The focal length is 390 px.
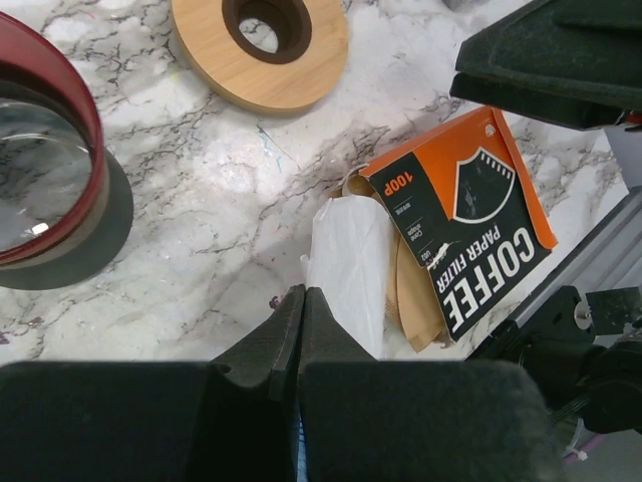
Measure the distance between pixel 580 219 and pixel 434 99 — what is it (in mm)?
229

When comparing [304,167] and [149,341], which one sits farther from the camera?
[304,167]

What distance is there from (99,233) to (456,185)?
0.225 metres

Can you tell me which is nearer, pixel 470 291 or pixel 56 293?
pixel 56 293

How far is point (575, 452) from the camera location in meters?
0.397

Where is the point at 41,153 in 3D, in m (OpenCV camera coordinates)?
(-0.158, -0.052, 0.218)

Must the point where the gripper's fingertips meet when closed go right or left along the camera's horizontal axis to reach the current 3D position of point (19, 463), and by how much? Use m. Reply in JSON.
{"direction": "left", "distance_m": 0.016}

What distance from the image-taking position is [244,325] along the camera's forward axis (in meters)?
0.262

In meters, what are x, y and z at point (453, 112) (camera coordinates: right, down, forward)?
(0.119, -0.122, 0.361)

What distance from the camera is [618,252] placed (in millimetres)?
465

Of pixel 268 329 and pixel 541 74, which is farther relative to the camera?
pixel 541 74

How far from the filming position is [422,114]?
0.344 metres

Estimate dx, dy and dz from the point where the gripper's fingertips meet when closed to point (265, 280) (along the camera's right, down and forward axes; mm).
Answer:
(-34, 5, 122)

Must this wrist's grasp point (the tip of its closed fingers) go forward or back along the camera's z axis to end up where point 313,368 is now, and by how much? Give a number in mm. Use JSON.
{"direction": "back", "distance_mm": 116}

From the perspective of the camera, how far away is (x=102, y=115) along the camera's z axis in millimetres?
233

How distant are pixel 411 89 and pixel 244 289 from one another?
0.223m

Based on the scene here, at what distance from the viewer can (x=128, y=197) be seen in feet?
0.738

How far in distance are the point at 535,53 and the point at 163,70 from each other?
0.700ft

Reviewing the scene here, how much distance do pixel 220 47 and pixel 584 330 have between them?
43.7 cm

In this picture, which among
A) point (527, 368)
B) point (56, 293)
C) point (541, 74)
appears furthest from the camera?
point (527, 368)

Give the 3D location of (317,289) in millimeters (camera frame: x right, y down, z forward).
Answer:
(-2, 15, 139)

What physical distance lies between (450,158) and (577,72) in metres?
0.131

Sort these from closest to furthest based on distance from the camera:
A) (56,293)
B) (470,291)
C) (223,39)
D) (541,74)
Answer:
(541,74)
(56,293)
(223,39)
(470,291)

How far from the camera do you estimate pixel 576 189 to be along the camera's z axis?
1.433 ft

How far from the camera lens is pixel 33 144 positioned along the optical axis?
21.6 cm

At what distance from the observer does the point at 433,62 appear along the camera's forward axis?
354 mm

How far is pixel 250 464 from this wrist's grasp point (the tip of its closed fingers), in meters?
0.095
